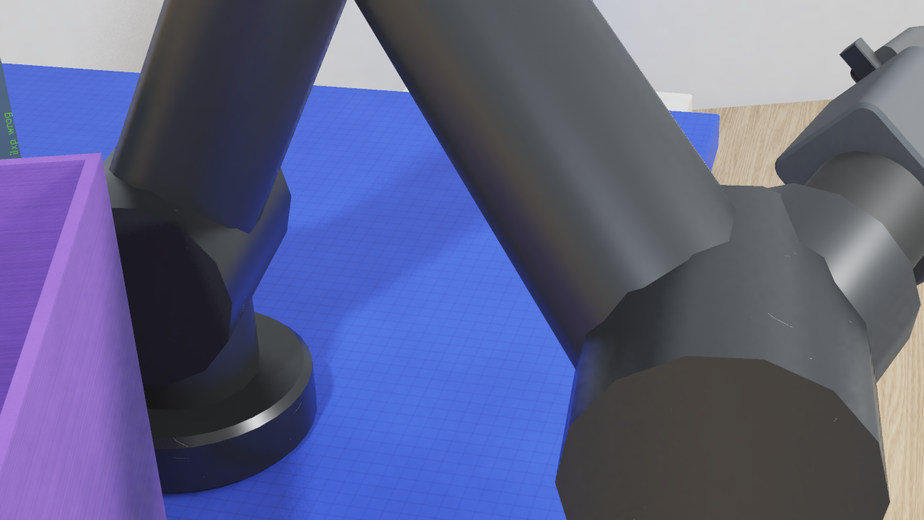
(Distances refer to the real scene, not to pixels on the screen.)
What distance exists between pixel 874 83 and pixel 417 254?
1.488ft

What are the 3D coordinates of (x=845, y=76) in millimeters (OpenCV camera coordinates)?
(812, -389, 3284)

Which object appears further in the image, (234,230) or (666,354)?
(234,230)

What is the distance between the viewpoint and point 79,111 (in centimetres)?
121.0

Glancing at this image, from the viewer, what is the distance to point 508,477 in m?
0.789

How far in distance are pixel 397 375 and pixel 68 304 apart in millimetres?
342

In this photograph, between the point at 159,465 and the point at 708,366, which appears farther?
the point at 159,465

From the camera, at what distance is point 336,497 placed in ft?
2.565

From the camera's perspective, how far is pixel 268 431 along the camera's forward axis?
0.790 m

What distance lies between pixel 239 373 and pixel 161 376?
1.99 inches

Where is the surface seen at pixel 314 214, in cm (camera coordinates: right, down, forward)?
(-9.9, -3.0, 104.4)

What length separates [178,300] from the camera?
738 millimetres

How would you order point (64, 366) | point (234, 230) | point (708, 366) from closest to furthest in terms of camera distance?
point (708, 366), point (64, 366), point (234, 230)

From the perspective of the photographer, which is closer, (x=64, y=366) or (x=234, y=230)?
(x=64, y=366)

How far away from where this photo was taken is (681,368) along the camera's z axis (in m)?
0.454

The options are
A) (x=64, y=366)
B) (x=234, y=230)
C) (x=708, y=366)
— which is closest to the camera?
(x=708, y=366)

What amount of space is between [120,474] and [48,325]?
0.123 metres

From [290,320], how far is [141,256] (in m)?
0.210

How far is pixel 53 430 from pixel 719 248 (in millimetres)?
228

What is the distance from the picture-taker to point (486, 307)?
0.933 meters

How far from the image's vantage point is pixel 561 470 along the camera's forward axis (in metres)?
0.480

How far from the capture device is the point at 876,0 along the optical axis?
10.511 feet

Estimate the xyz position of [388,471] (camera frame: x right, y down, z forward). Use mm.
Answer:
(-38, 109, 798)
